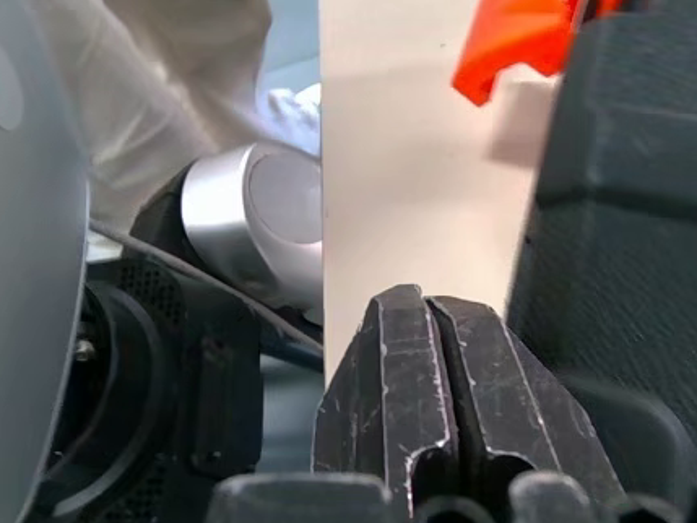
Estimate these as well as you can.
Question: Give me the range from the camera to point (439,372). [mm] A rough figure will do. Return JSON.
Answer: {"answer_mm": 69}

Question: Work out which of point (686,36) and point (471,358) is closer to the camera. Return JSON.
Answer: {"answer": "point (471,358)"}

Question: Give an estimate of the distance between point (471,358) and point (346,70). [mm] A rough figure will do. Return JSON.
Answer: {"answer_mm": 170}

Question: What's the z-distance of point (606,51) from the camera in mm? A rough figure will do. Return JSON.
Answer: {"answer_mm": 114}

Question: I'd like to know the distance between point (686,36) and point (606,51). [mm] A rough figure will do. Return JSON.
Answer: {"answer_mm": 15}

Question: Point (372,509) closer than point (483,172)? Return JSON.
Answer: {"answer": true}

